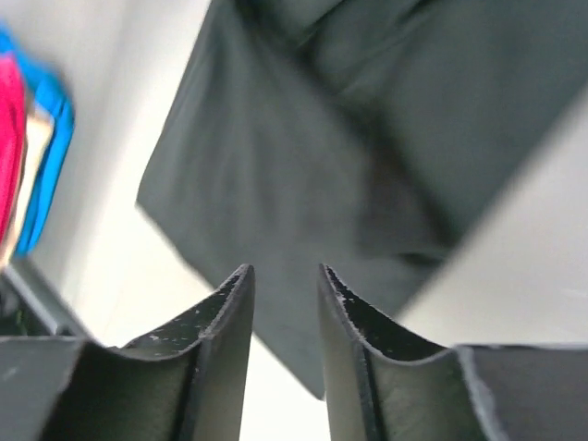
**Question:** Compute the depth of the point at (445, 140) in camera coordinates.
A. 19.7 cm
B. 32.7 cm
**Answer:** A.

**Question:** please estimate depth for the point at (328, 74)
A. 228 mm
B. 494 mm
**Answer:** A.

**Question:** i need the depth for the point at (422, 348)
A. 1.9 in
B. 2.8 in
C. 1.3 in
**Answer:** B.

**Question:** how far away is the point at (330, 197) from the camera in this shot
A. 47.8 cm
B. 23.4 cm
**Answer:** B.

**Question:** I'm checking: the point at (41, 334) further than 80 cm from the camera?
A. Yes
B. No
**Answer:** B.

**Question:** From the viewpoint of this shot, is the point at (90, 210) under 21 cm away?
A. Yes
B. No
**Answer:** B.

